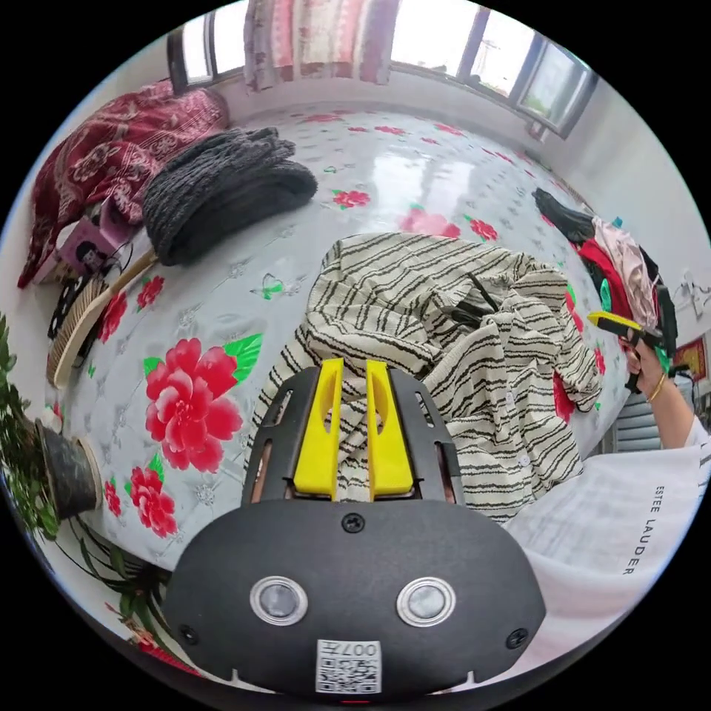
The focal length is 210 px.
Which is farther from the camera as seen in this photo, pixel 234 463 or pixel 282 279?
pixel 282 279

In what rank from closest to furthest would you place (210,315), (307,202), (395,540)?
(395,540)
(210,315)
(307,202)

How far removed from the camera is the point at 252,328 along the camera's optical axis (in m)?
0.31

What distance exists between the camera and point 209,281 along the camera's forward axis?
1.075 feet

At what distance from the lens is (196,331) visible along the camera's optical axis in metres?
0.30

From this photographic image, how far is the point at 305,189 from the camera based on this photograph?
1.217 ft

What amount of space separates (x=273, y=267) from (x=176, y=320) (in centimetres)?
21.5

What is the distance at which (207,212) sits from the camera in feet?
0.91

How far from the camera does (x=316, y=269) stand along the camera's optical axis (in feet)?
1.13

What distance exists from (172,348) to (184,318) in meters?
0.06

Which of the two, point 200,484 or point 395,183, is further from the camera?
point 395,183

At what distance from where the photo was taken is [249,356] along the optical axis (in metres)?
0.29

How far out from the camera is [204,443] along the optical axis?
0.835 ft

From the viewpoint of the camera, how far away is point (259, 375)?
0.29 m

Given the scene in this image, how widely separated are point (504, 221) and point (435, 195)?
9.21 inches

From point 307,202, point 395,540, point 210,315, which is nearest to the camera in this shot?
point 395,540

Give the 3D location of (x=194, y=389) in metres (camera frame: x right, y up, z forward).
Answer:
(-0.263, -0.046, 0.273)

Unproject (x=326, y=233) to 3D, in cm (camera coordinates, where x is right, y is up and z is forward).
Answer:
(-6.2, 25.8, 37.2)

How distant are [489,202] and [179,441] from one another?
991mm

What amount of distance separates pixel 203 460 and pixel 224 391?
0.12 m

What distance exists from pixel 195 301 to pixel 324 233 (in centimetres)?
28.6

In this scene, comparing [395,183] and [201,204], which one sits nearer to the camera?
[201,204]

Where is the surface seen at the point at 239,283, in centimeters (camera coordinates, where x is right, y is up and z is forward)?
(-21.5, 14.2, 32.8)
